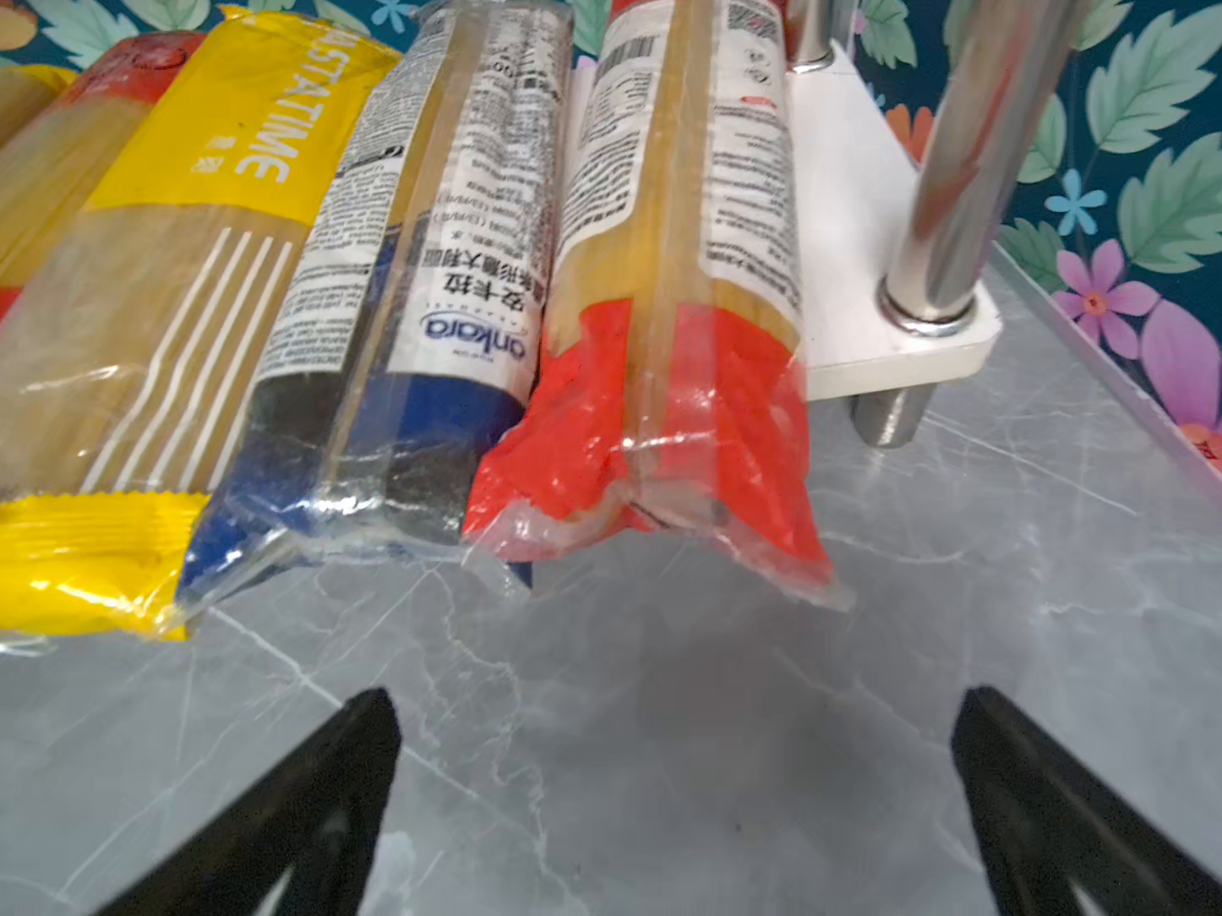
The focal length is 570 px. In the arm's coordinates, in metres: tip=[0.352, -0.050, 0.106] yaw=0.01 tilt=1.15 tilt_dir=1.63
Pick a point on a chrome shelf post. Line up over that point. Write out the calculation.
Chrome shelf post: at (966, 164)
Going straight down, the gripper lands at: (692, 796)
Offset right in the image ~ 0.076 m
Offset up in the image ~ 0.107 m
Image right, in the arm's axes = (cos(yaw), sin(yaw)) = (cos(0.01), sin(0.01)) = (1.000, 0.010)
Image up, in the arm's axes = (-sin(yaw), cos(yaw)) = (-0.010, 1.000)
Move = offset right * image right + offset up * image up = 0.076 * (1.000, 0.010) + 0.107 * (-0.010, 1.000) = (0.075, 0.108) m
Target = tip + move = (0.352, -0.050) + (0.075, 0.108) = (0.427, 0.058) m
Distance to move = sqrt(0.075**2 + 0.108**2) = 0.131 m
Lined up before moving (within 0.02 m)? 0.131 >= 0.02, so no
